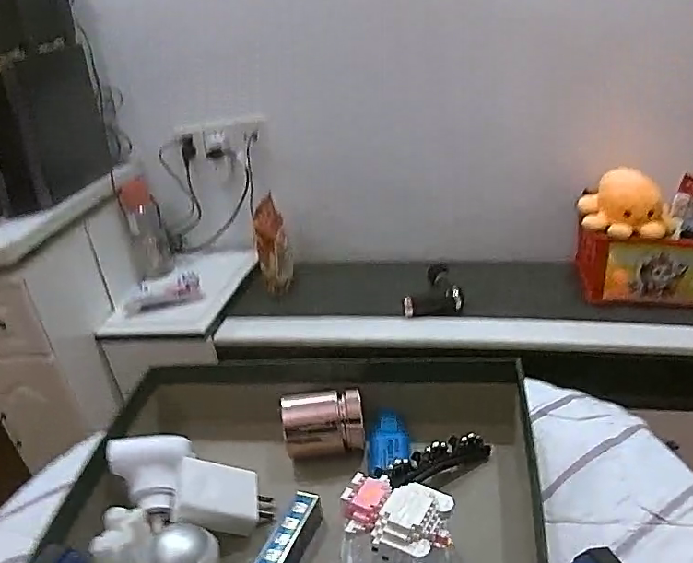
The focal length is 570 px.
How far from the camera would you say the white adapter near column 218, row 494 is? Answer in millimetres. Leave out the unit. 316
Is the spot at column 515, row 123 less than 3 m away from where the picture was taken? Yes.
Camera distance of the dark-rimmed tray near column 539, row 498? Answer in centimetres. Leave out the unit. 26.2
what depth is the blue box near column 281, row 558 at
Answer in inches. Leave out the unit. 11.2
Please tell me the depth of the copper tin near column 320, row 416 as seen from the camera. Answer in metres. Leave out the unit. 0.366
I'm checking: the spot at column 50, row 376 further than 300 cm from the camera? No.
